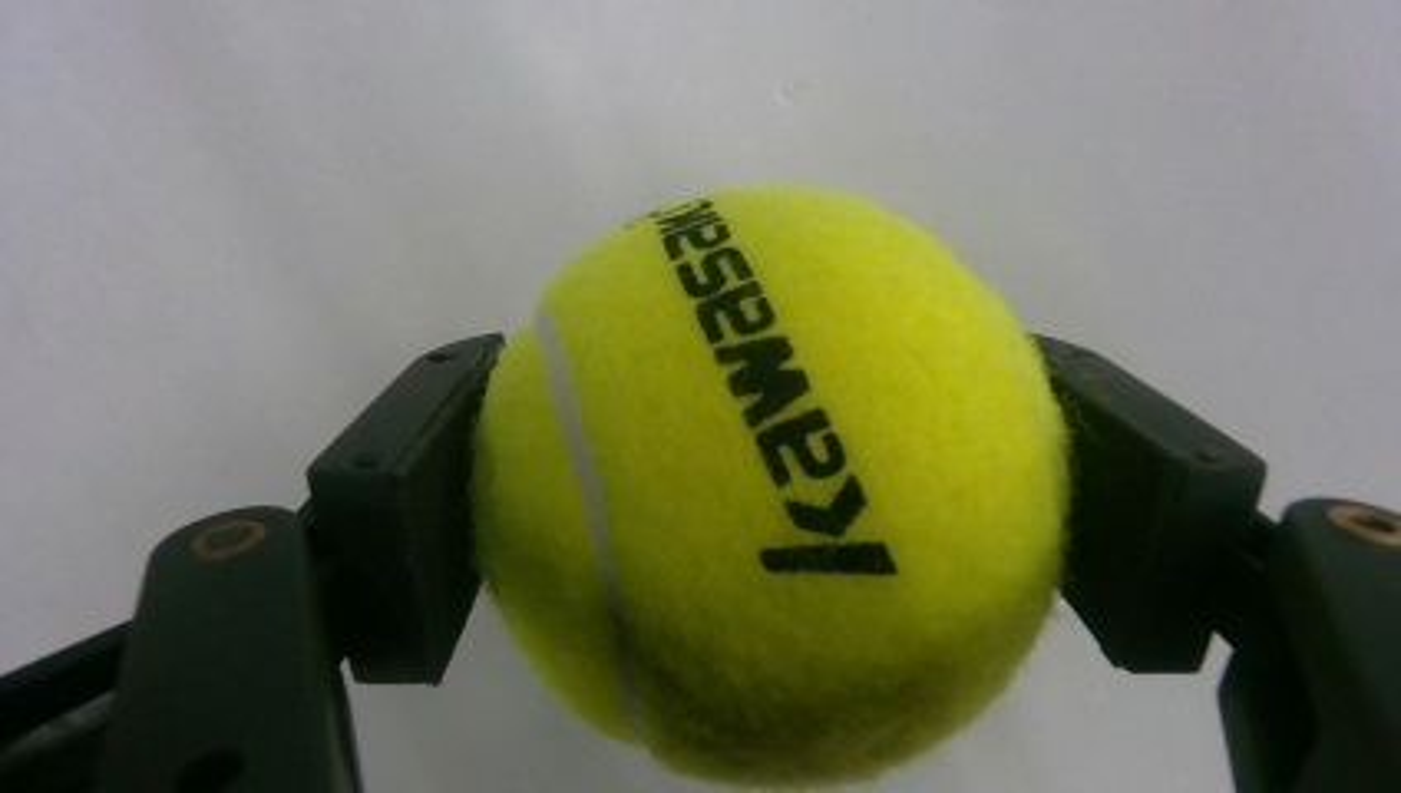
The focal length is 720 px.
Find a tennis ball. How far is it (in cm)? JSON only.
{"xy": [771, 480], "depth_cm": 6.4}
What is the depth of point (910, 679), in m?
0.063
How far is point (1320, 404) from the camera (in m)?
0.144
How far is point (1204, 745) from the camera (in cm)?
15.1
